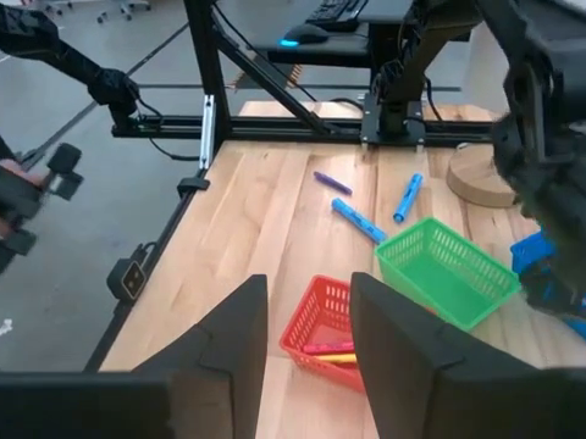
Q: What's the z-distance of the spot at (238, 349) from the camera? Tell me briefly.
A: 6.3 cm, roughly.
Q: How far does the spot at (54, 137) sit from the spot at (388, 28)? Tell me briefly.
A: Straight line: 243.0 cm.
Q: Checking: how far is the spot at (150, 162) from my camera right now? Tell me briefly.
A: Maybe 232.3 cm.
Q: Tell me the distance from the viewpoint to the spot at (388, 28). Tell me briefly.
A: About 97.7 cm.
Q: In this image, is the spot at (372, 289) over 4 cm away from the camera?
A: Yes.
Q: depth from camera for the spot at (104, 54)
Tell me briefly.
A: I'd say 370.6 cm.
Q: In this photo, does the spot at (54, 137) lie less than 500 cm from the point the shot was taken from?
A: Yes.
